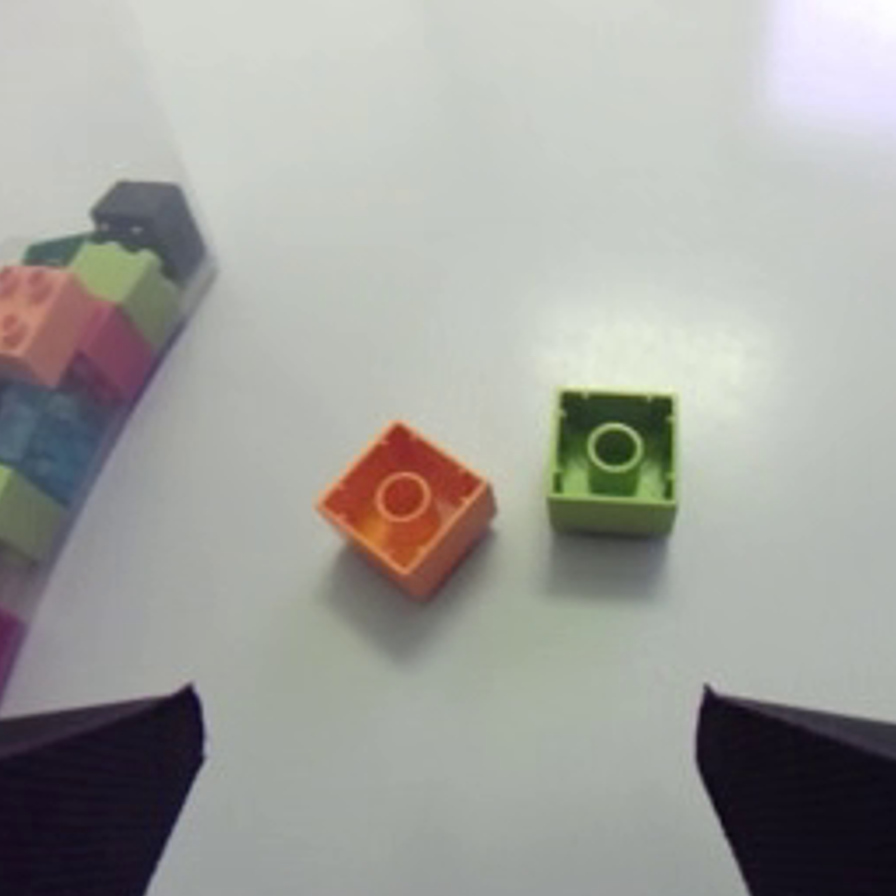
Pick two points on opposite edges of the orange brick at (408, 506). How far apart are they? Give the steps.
True size ≈ 3.7 cm
Edges: (353, 460), (466, 555)
Apparent size = sqrt((466 - 353)^2 + (555 - 460)^2) = 148 px
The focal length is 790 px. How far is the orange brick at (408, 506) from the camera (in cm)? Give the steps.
Depth = focal length * true size / apparent size = 790 * 3.7 / 148 = 19.8 cm
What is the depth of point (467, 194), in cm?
26.7
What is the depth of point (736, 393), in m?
0.216
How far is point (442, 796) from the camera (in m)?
0.184
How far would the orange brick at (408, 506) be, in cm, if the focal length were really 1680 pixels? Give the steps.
Depth = focal length * true size / apparent size = 1680 * 3.7 / 148 = 42.0 cm
